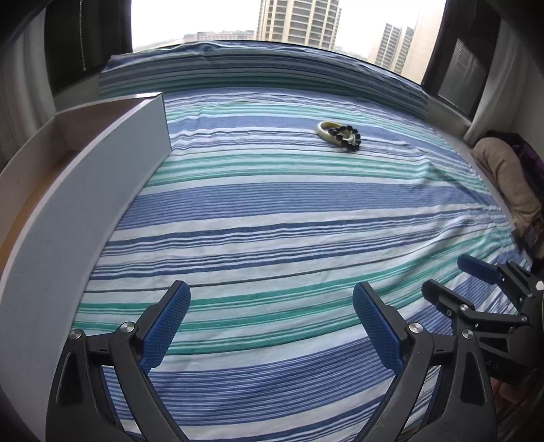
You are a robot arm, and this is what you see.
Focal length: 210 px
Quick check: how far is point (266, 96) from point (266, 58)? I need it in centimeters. Straight line: 15.2cm.
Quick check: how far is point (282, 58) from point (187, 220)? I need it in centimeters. Straight line: 55.2cm.
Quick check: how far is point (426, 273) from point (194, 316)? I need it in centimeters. Straight line: 27.3cm.
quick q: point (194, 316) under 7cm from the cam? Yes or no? No
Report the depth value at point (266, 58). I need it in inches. Close to 18.1in.
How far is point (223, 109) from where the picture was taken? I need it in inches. The depth is 15.4in.
